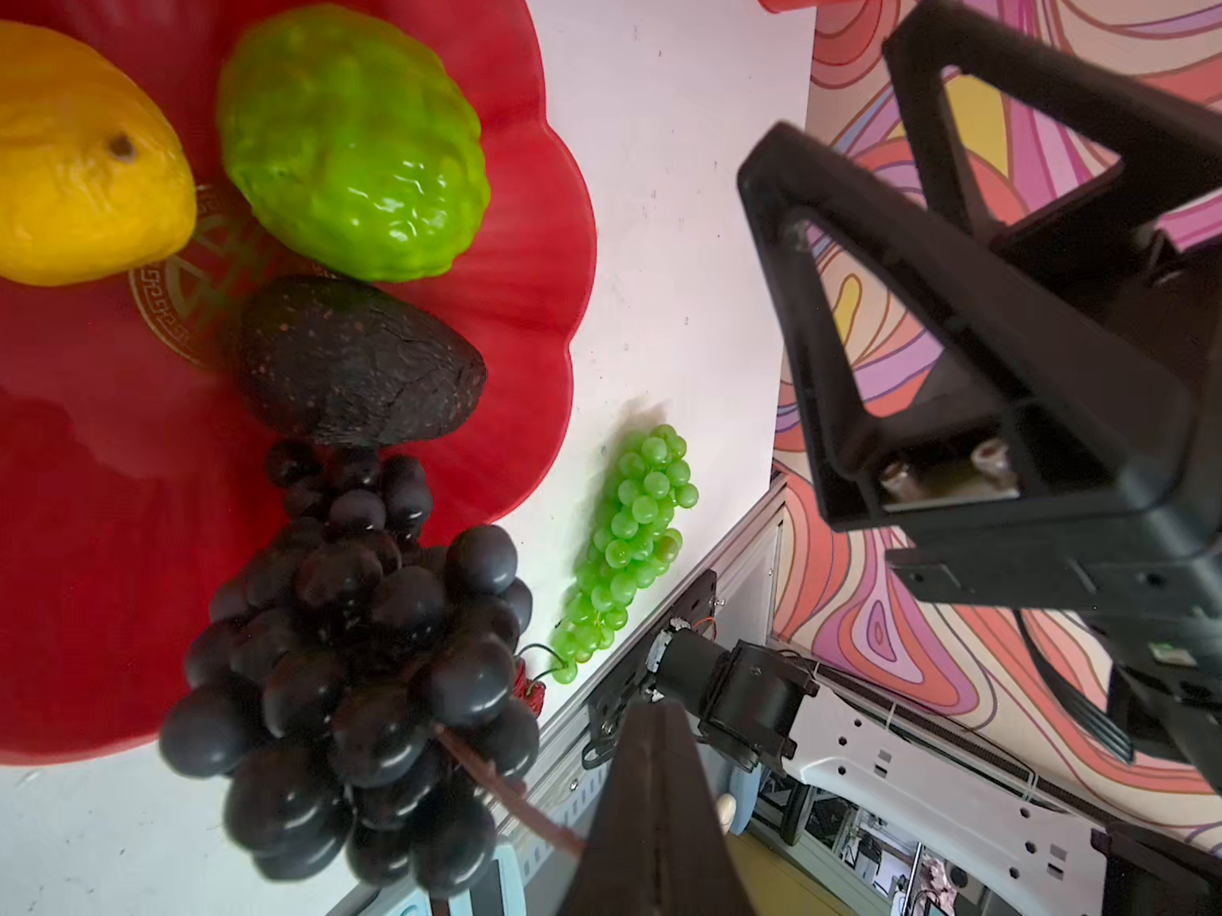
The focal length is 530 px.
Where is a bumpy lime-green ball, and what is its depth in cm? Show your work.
Pixel: (348, 121)
Edges: (298, 251), (408, 36)
Size in pixels = sqrt((408 - 298)^2 + (251 - 36)^2) = 242 px
True size: about 6.8 cm
Distance = focal length * true size / size in pixels = 530 * 6.8 / 242 = 14.9 cm
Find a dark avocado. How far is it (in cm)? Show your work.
Pixel: (358, 372)
Edges: (336, 446), (378, 289)
Size in pixels = sqrt((378 - 336)^2 + (446 - 289)^2) = 163 px
True size: about 5.1 cm
Distance = focal length * true size / size in pixels = 530 * 5.1 / 163 = 16.6 cm
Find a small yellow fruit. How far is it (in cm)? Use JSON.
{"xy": [36, 165], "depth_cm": 10.8}
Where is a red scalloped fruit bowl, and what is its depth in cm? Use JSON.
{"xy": [78, 494], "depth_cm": 15.9}
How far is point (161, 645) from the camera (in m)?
0.161
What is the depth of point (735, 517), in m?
0.617
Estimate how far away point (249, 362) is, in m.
0.159
